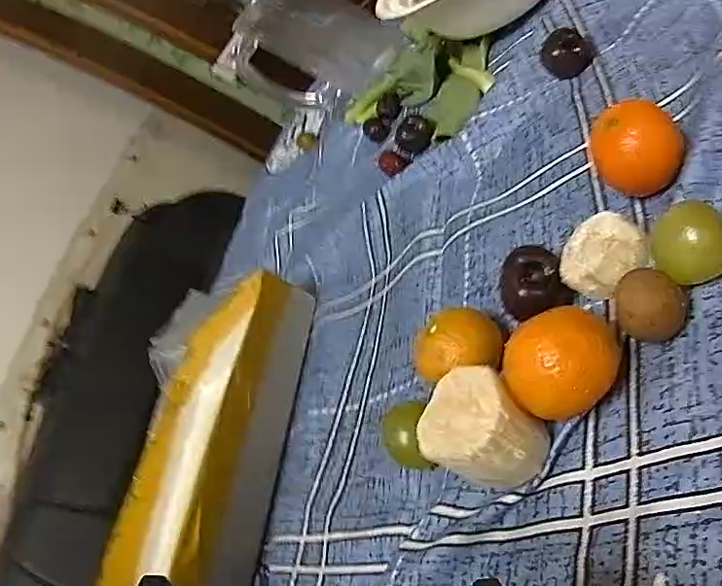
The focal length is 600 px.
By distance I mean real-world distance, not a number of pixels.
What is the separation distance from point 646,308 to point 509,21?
0.278m

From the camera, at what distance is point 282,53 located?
0.515m

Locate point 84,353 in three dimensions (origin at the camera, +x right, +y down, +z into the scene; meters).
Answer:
(-0.634, 0.118, 1.268)

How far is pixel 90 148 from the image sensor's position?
165.1 cm

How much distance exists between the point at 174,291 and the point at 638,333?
1337 millimetres

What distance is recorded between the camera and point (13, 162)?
1496mm

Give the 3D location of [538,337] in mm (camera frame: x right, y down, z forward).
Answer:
(51, 11, 168)

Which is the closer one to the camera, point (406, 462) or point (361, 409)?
point (406, 462)

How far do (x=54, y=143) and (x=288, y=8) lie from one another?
4.638 feet

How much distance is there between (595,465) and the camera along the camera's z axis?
6.29 inches

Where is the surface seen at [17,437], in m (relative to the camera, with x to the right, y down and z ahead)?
(-0.835, 0.317, 1.246)

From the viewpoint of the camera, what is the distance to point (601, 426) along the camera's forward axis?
6.53 inches

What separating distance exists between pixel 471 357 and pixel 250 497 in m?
0.157

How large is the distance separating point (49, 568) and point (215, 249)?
856 mm

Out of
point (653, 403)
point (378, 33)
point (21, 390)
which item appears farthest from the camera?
point (21, 390)

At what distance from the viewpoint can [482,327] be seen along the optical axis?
0.214 m

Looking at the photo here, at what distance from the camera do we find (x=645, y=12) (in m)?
0.254

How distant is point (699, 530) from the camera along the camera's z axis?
12.1 cm

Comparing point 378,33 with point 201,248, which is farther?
point 201,248

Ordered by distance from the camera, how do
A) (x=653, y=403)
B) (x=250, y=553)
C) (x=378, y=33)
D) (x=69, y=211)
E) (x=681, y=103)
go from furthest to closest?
(x=69, y=211), (x=378, y=33), (x=250, y=553), (x=681, y=103), (x=653, y=403)

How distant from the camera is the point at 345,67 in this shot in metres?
0.515

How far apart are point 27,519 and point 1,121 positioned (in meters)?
1.171

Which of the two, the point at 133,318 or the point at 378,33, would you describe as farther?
the point at 133,318
